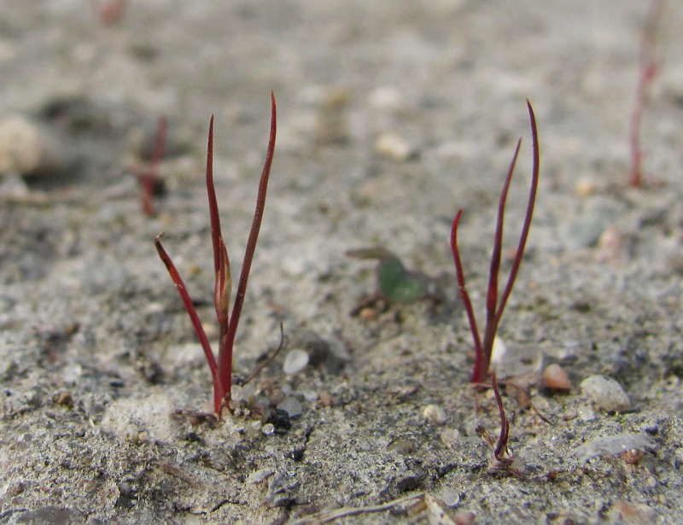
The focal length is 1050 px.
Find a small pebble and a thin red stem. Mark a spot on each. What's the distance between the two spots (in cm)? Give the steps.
Small pebble: pixel (605, 393), depth ≈ 9.9 cm
Thin red stem: pixel (247, 260), depth ≈ 9.1 cm
Difference across the image ≈ 3.5 cm
Depth difference = 9.9 - 9.1 = 0.8 cm
Straight-line distance = √(difference across the image² + depth difference²) = √(3.5² + 0.8²) = 3.6 cm
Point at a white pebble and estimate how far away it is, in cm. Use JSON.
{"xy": [614, 445], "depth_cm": 9.3}
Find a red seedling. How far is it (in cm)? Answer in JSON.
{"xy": [224, 277], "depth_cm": 9.2}
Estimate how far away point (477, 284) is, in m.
0.118
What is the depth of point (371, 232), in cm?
12.7
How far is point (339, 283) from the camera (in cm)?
11.8
